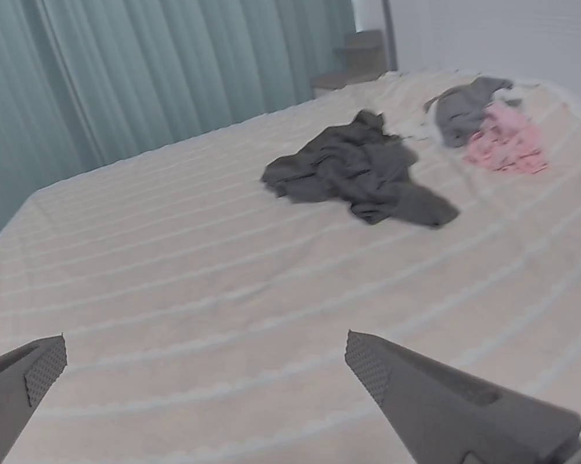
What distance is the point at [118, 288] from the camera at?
20 in.
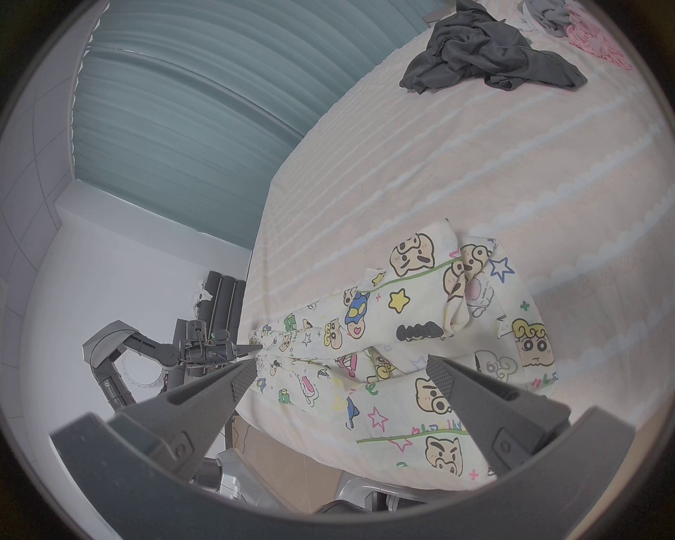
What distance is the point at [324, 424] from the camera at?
9 in.
